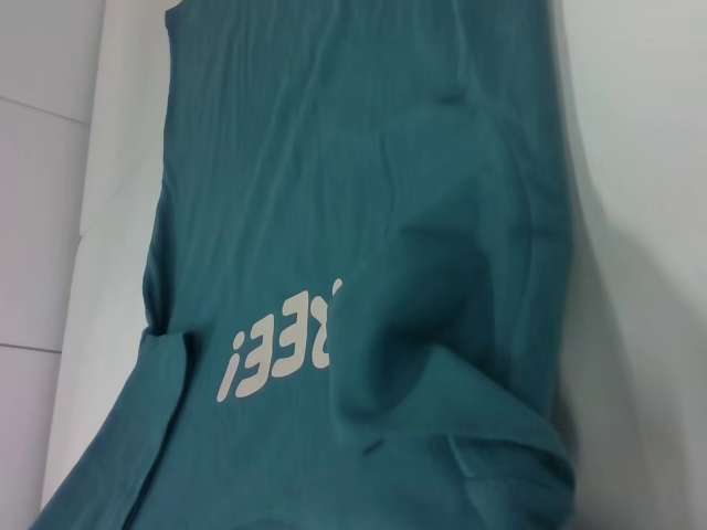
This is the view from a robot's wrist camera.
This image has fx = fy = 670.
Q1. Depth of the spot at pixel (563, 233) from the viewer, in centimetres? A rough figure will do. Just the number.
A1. 26

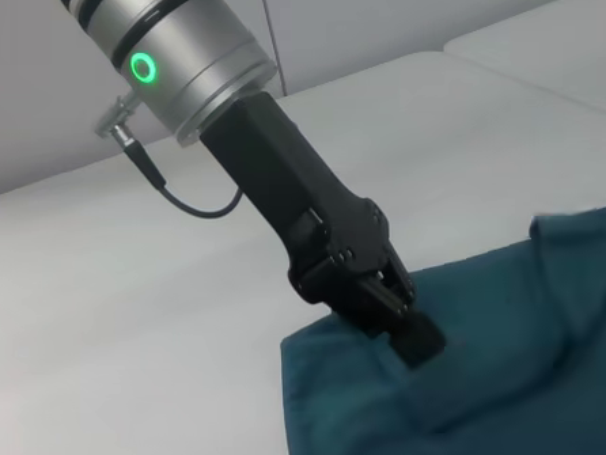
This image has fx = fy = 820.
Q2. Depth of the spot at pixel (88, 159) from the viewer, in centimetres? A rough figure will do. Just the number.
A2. 84

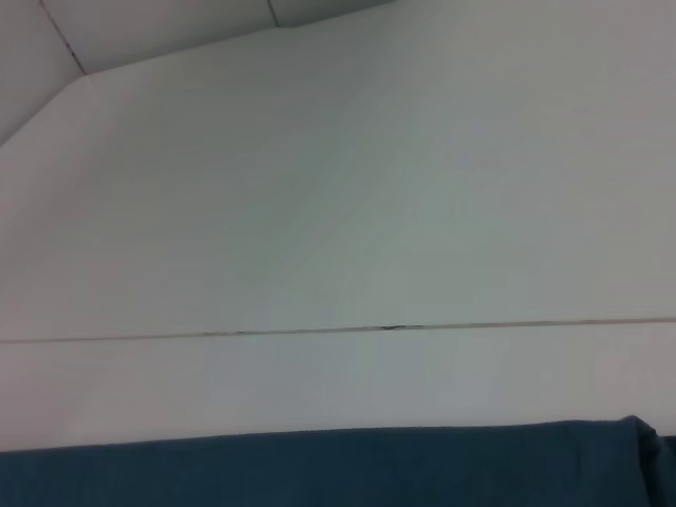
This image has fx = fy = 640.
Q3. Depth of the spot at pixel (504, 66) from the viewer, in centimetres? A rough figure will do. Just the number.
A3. 60

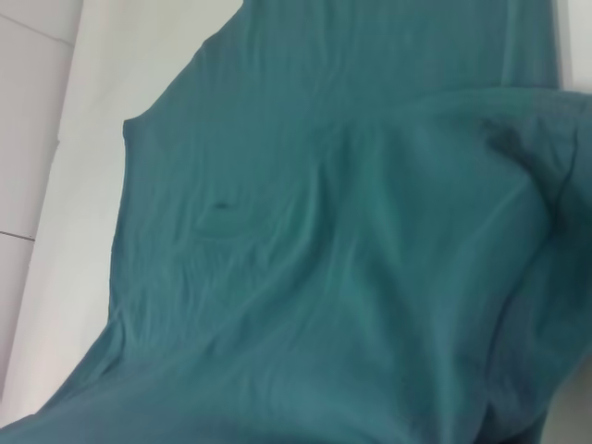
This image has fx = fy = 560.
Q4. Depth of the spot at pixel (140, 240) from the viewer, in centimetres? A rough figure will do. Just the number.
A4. 57

